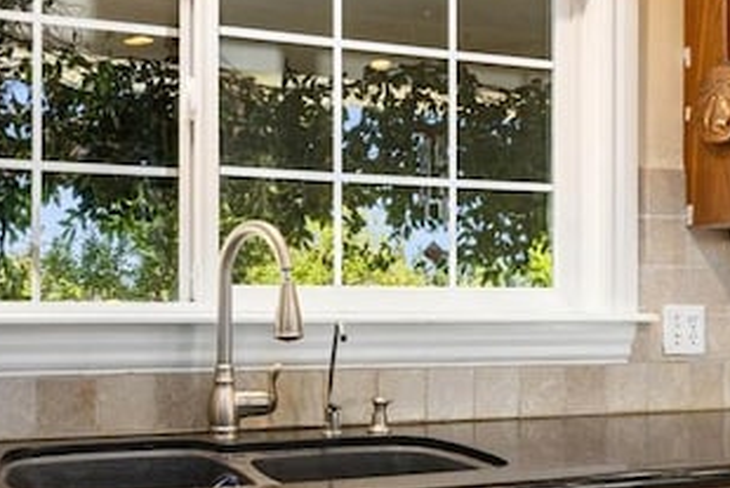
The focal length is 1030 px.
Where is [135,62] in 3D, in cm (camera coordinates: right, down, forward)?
(-45, -35, 205)

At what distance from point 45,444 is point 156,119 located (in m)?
0.67

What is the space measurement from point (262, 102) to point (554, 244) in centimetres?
74

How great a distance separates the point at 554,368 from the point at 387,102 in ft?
2.25

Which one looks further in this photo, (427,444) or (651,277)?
(651,277)

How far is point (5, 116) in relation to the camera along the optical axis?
76.7 inches

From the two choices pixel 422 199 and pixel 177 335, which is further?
pixel 422 199

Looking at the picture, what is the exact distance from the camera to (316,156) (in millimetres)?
2193

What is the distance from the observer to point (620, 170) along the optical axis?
2.33 metres

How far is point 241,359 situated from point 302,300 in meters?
0.20

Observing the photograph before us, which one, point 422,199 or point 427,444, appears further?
point 422,199

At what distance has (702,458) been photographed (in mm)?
1673

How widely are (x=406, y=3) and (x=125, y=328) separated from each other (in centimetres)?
96

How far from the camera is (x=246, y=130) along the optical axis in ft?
6.98

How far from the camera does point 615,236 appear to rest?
233 cm

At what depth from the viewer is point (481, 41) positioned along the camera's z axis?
2.37 meters

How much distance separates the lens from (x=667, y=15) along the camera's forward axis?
244 centimetres

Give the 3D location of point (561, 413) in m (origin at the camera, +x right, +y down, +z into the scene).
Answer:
(0.43, 0.37, 2.26)

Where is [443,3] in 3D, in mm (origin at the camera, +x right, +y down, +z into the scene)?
(174, -530, 2337)

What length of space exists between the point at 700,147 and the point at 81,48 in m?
1.36

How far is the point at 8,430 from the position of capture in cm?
182
